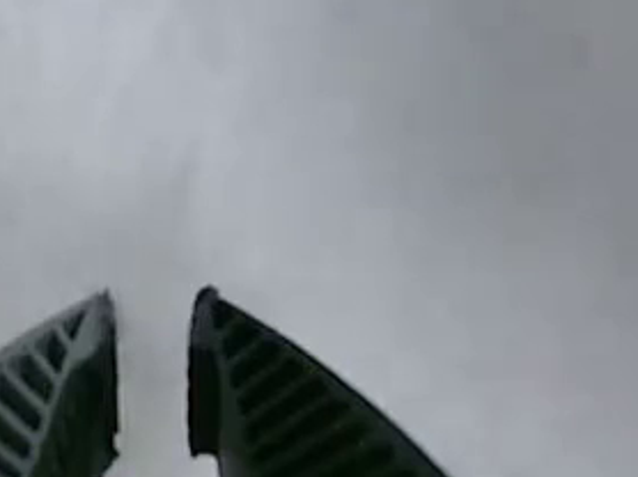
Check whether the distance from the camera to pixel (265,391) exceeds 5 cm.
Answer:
yes
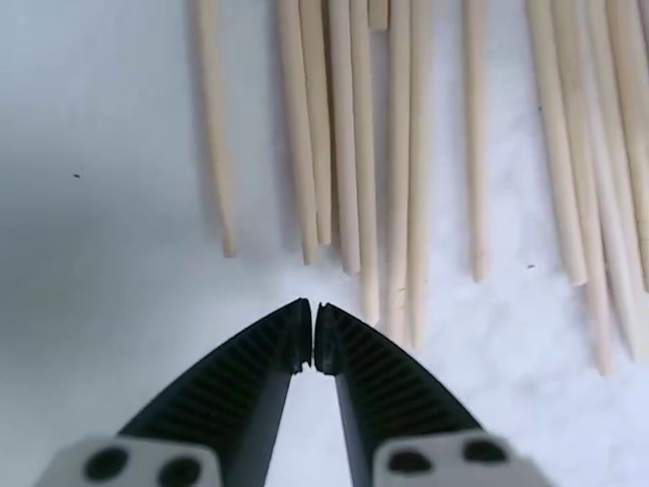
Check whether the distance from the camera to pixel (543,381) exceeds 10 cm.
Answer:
yes
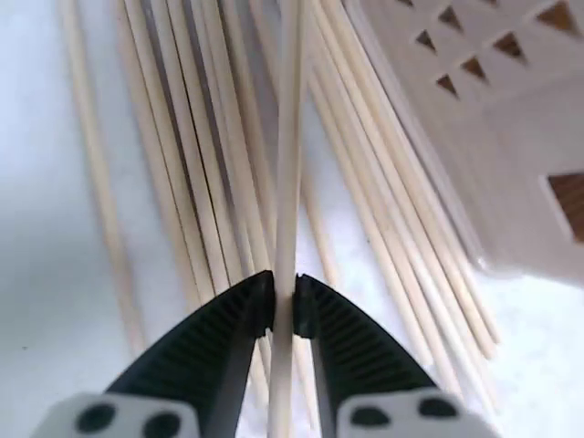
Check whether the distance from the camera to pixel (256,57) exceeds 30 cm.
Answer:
no
